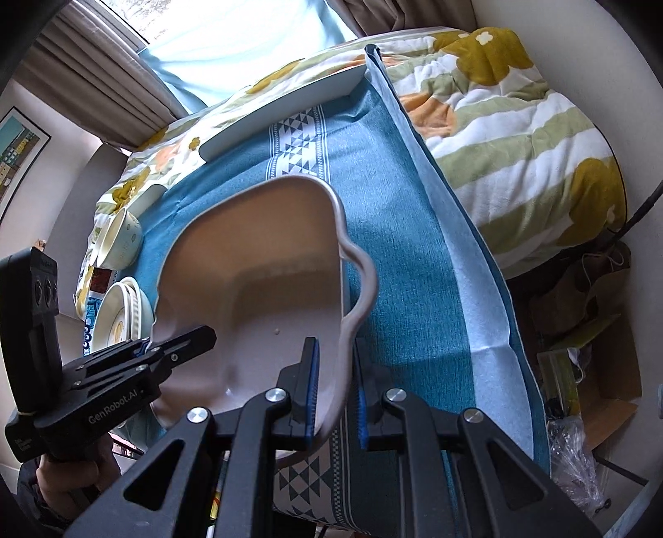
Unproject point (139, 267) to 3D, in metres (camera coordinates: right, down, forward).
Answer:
(-0.306, -0.024, 0.315)

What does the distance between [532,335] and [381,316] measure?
82.1cm

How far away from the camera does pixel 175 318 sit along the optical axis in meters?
0.163

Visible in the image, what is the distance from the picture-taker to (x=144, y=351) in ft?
0.453

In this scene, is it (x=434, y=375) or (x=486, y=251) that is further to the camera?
(x=434, y=375)

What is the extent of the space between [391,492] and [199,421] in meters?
0.116

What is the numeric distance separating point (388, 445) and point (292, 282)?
13.4 cm

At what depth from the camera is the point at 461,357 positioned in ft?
0.399

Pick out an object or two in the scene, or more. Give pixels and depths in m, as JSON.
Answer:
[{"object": "dish", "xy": [257, 256], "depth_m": 0.183}, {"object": "floral quilt", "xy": [519, 145], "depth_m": 0.323}]

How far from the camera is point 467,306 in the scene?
129 millimetres

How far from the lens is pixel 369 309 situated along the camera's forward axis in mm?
92

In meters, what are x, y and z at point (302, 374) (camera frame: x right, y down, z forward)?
(-0.011, 0.034, 0.090)

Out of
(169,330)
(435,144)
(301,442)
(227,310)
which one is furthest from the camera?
(435,144)

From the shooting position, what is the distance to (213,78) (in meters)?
0.971

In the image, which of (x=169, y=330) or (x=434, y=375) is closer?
(x=434, y=375)

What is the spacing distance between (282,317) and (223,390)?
0.073 metres

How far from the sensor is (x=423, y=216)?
16.0cm

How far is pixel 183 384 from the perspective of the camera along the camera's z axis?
0.149 m
